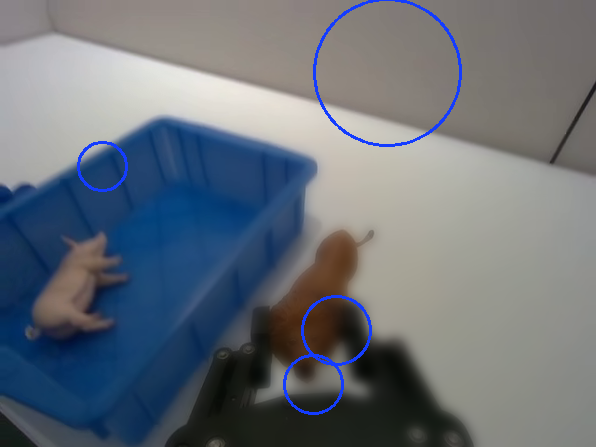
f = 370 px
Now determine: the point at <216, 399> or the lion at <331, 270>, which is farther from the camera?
The lion at <331, 270>
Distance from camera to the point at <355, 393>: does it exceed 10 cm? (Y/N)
Y
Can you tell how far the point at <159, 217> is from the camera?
35.6 cm
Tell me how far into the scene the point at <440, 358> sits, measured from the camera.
25.9 cm
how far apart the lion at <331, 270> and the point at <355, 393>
10.6 cm
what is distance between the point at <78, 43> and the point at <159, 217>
61.7 cm
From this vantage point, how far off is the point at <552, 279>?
31.4 cm
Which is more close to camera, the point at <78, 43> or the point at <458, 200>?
The point at <458, 200>
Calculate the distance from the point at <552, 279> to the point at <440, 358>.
13.9 cm
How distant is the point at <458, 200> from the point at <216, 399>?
34.3 cm
